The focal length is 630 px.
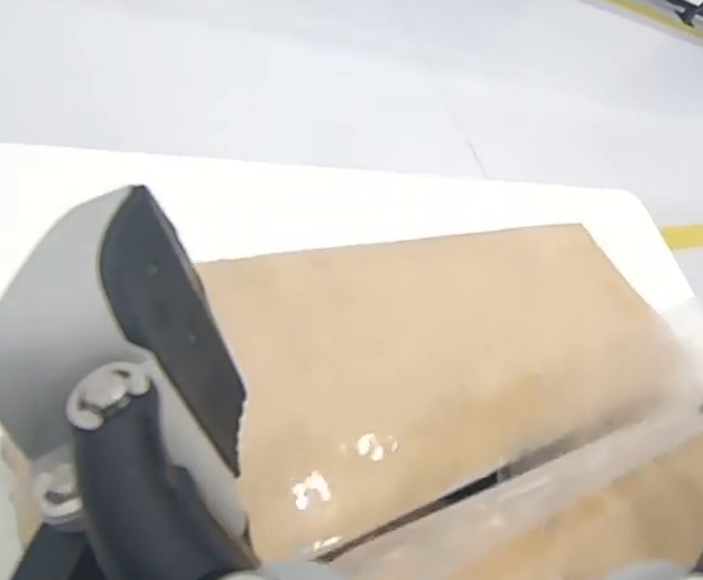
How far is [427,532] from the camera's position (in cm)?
22.9

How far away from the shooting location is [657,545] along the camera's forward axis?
0.938 ft

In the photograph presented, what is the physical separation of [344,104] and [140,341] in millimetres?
1612

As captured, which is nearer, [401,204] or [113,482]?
[113,482]

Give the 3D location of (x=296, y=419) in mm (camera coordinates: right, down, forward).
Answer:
(-19, 46, 241)

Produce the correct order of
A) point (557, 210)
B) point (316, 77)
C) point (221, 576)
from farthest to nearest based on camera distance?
point (316, 77), point (557, 210), point (221, 576)

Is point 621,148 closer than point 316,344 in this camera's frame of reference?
No

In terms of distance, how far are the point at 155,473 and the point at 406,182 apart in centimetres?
53.0

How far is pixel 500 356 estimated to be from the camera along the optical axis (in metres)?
0.300

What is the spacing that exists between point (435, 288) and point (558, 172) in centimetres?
179.4

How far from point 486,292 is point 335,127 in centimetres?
132.2

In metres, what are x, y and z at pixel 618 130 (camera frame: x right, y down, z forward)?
(1.051, -0.627, 2.303)

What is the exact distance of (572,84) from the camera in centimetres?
230.6

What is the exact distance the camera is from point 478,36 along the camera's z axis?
2.129 metres

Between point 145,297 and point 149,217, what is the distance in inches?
0.60

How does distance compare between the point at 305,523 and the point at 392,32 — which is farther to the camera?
the point at 392,32

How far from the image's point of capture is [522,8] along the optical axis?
7.924 feet

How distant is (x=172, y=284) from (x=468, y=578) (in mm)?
176

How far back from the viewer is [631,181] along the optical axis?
214.5 cm

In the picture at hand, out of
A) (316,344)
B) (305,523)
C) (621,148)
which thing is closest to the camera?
(305,523)

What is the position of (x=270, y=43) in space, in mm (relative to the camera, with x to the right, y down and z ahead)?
(-215, -637, 1615)

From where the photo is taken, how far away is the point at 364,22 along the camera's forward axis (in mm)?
1850

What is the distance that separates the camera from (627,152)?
2235 millimetres
